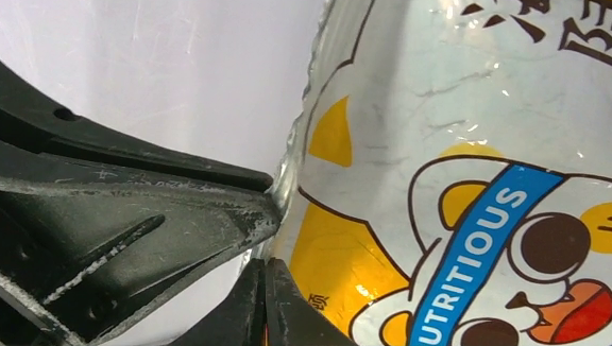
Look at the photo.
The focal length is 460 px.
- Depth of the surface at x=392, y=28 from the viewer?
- 140 mm
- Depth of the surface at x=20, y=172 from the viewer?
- 125 mm
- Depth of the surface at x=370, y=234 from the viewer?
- 171 mm
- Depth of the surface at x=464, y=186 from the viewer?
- 162 mm
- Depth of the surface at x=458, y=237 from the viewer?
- 170 mm
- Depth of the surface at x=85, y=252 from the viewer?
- 148 mm
